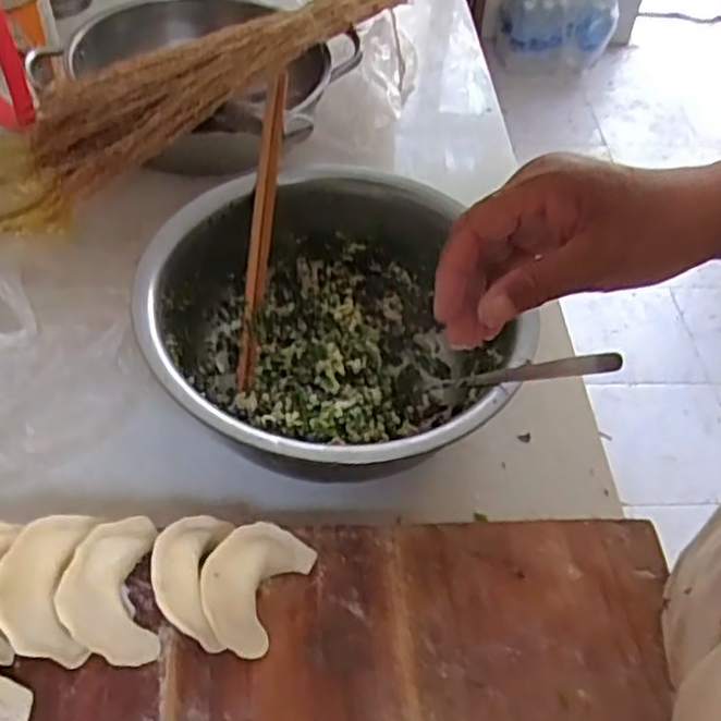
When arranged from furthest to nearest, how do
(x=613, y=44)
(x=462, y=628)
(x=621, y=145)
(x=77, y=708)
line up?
(x=613, y=44) → (x=621, y=145) → (x=462, y=628) → (x=77, y=708)

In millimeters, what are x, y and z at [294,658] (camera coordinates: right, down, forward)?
(-35, 158, 402)

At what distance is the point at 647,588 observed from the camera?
437 mm

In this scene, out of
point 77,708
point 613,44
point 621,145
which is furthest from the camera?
point 613,44

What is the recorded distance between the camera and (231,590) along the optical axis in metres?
0.400

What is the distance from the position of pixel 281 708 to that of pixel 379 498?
16.9 cm

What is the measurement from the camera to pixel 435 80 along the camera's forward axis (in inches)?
33.62

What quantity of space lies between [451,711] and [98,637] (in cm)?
18.3

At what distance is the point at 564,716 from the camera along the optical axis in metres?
0.390

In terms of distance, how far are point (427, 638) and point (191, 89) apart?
454 millimetres

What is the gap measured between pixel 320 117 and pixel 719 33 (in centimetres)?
230.6

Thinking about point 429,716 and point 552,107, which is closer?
point 429,716

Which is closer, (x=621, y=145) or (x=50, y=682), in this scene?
(x=50, y=682)

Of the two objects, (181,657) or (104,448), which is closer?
(181,657)

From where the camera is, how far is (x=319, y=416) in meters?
0.488

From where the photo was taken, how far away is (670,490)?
1.438 meters

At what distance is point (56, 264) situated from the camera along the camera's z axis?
0.600 metres

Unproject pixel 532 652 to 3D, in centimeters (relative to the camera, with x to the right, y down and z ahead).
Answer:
(9.4, 15.9, 41.3)

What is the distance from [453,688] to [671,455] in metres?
1.214

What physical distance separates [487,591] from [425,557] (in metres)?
0.040

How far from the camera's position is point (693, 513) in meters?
1.403

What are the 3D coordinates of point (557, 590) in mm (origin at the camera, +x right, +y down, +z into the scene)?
(113, 133, 435)

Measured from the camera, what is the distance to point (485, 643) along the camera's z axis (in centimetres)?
41.5
